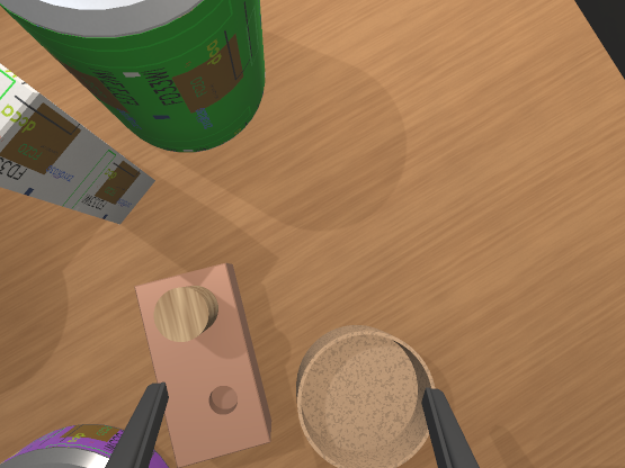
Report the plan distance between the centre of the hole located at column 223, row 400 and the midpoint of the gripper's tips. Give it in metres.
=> 0.03 metres
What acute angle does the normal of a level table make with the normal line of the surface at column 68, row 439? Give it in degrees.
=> 90°
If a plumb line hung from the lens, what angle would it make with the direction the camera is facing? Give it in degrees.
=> 7°
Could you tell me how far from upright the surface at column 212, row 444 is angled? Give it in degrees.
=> 90°
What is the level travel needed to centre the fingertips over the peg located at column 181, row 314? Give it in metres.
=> 0.04 metres
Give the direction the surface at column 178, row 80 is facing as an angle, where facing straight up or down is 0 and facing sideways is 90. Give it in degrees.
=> 90°
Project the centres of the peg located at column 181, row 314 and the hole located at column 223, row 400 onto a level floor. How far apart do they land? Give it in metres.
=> 0.04 metres
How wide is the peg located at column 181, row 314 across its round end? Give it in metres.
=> 0.02 metres
